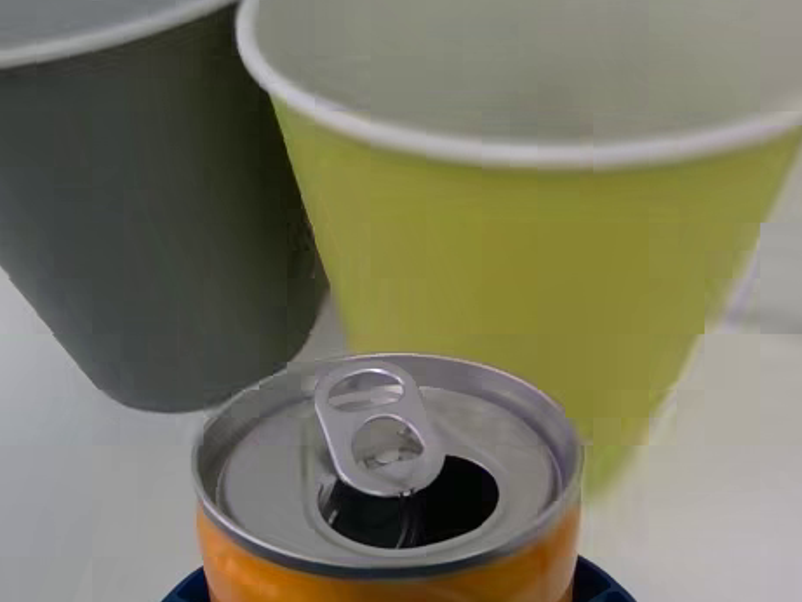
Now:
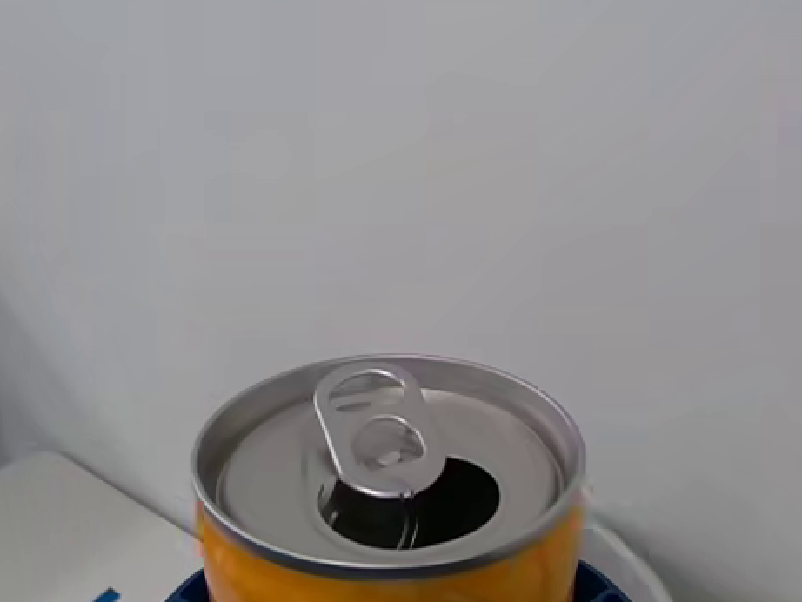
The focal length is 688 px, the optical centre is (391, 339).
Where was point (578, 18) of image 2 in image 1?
out of view
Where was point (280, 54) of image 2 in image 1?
out of view
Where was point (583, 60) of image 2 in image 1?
out of view
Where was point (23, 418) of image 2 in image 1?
out of view
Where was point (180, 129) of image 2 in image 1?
out of view
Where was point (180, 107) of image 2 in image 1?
out of view
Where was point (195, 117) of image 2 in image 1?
out of view
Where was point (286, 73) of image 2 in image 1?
out of view
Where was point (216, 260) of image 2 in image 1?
out of view
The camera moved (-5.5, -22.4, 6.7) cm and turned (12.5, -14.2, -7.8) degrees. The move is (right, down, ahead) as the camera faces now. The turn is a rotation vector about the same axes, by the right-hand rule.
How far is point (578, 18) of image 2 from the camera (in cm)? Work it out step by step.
In image 1: out of view, so can't triangulate
Estimated depth ≈ 26.6 cm
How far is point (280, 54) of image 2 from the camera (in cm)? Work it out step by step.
In image 1: out of view, so can't triangulate
Estimated depth ≈ 35.8 cm
